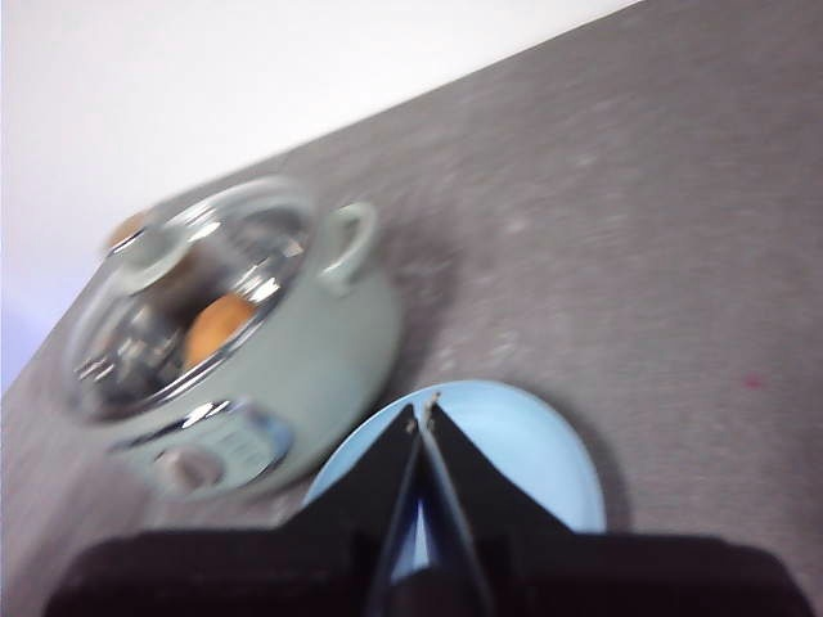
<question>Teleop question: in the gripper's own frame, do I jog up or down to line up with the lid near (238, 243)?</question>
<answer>down</answer>
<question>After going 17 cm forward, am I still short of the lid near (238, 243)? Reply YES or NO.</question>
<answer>YES</answer>
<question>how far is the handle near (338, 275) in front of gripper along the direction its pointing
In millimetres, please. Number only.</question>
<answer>250</answer>
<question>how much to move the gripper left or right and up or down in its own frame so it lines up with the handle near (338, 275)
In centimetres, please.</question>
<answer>left by 5.4 and down by 4.7</answer>
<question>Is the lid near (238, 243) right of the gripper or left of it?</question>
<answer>left</answer>
